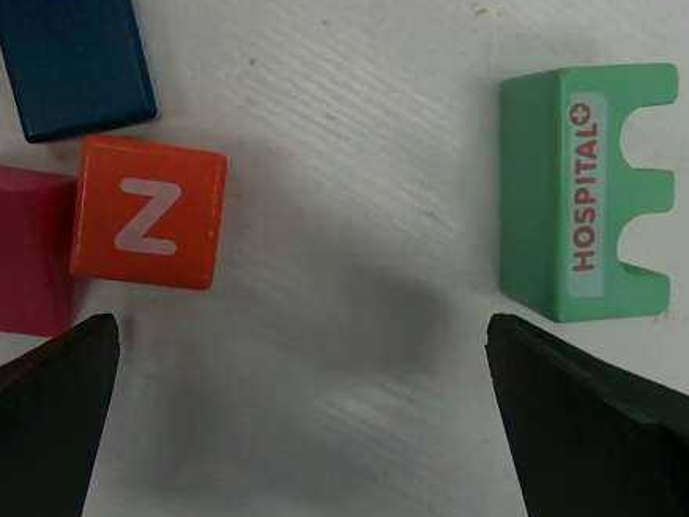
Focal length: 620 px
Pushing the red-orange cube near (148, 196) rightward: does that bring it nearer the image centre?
yes
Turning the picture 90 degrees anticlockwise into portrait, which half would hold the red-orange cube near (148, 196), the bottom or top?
bottom
